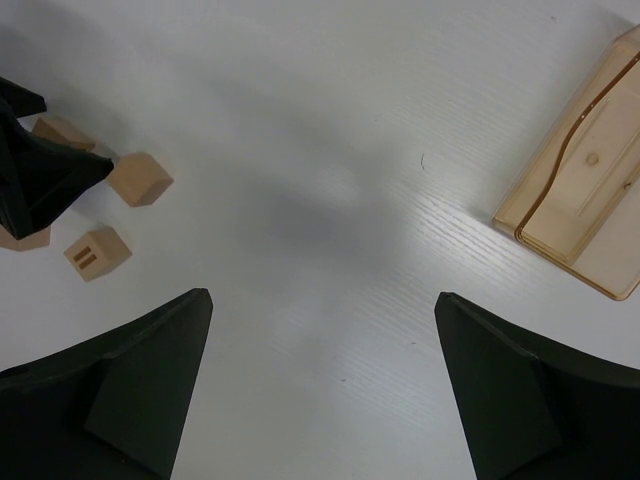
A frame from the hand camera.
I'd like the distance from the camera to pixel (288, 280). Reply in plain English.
From the viewpoint of this photo, pixel (288, 280) is 32.4 centimetres away.
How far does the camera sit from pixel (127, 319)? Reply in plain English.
Pixel (127, 319) has a depth from the camera of 34.7 centimetres.
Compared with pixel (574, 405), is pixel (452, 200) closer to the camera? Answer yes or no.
No
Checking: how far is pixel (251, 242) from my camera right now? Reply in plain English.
Seen from the camera, pixel (251, 242) lies at a depth of 32.2 centimetres.
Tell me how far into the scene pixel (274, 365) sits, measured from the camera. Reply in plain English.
Pixel (274, 365) appears at a camera distance of 33.9 centimetres.
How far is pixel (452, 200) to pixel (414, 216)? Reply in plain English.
The actual distance between pixel (452, 200) and pixel (414, 216) is close to 3.1 centimetres.
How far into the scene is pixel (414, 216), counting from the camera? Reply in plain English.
The distance from the camera to pixel (414, 216) is 30.4 centimetres.
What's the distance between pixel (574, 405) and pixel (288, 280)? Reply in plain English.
Measured in 3D, the distance from pixel (574, 405) to pixel (288, 280) is 26.9 centimetres.
